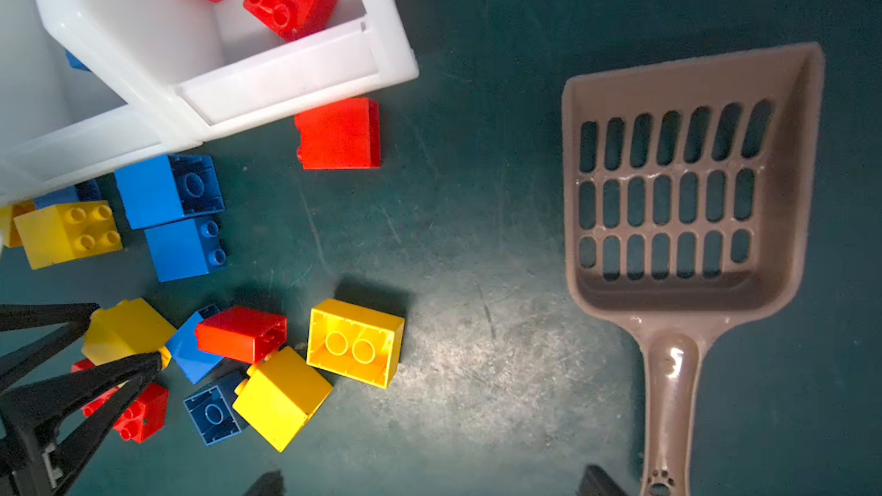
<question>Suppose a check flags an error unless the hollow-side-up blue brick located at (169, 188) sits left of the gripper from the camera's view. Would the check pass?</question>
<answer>yes</answer>
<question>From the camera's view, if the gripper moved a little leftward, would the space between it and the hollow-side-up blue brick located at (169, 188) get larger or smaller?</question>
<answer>smaller</answer>
